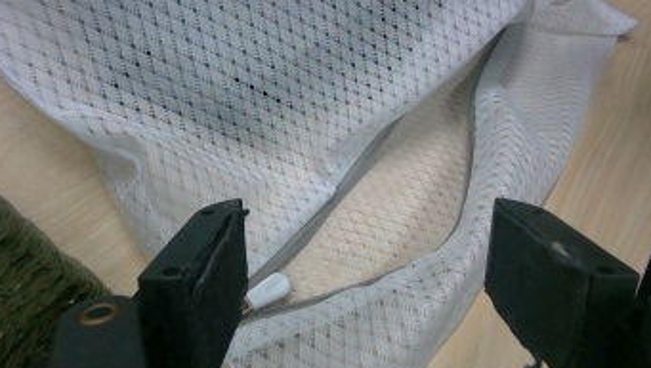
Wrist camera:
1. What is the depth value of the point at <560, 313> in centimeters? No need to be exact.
7
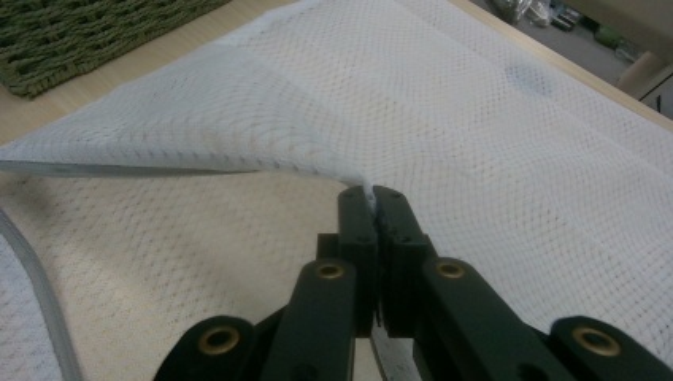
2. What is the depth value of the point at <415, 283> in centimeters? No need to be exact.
8
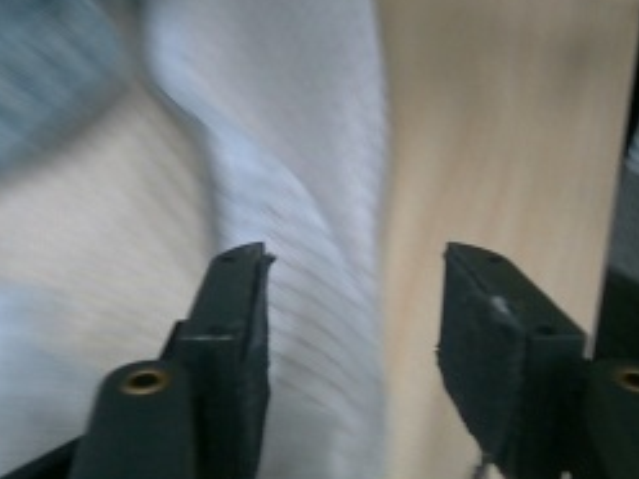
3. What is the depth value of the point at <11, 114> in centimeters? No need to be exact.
16
